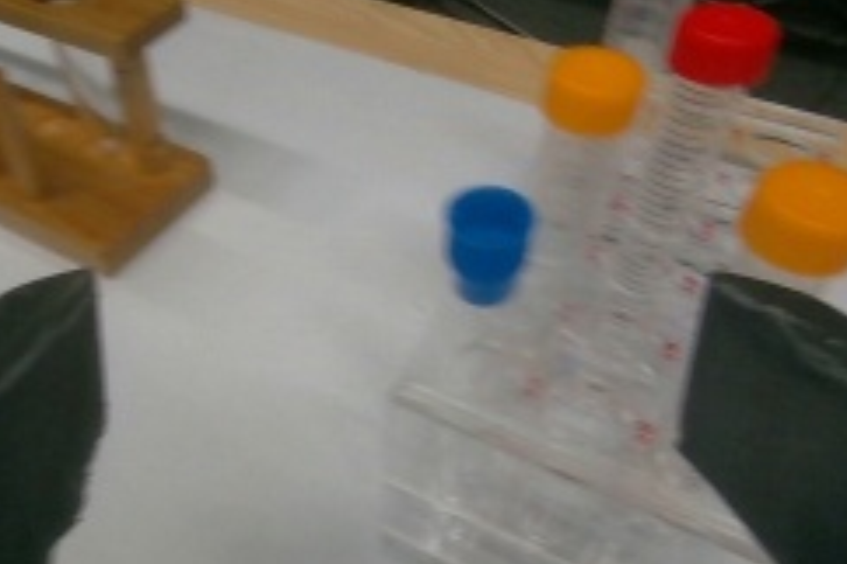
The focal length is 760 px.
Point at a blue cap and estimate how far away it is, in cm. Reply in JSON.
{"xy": [491, 215], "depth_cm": 14.0}
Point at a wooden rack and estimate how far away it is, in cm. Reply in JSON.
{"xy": [75, 176], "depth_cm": 31.4}
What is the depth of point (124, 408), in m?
0.251
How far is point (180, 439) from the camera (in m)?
0.243
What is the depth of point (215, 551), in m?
0.216
